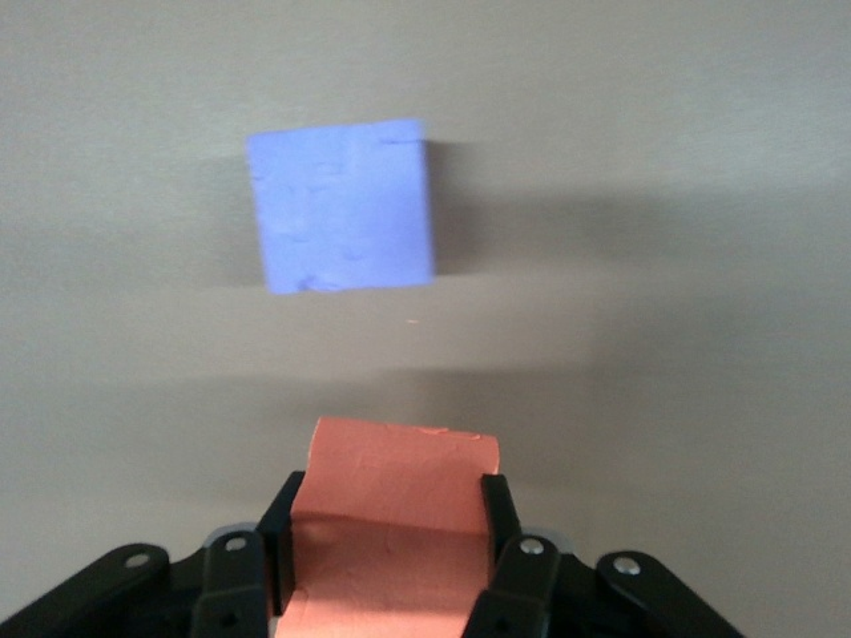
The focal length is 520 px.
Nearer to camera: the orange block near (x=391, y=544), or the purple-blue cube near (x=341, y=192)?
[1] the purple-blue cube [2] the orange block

2

